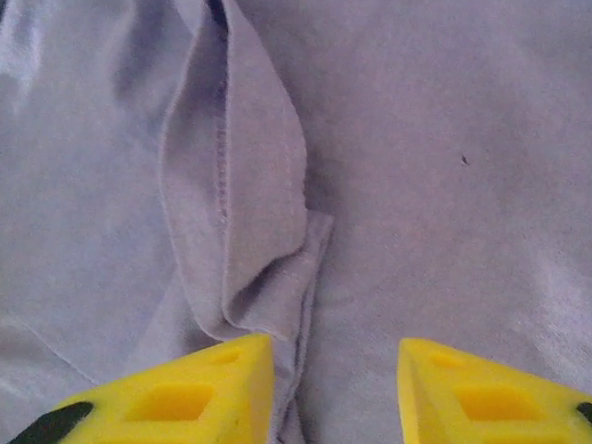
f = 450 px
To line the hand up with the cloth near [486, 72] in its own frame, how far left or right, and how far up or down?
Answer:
right 38 millimeters; up 50 millimeters
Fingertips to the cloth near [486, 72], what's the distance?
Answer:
around 78 millimeters
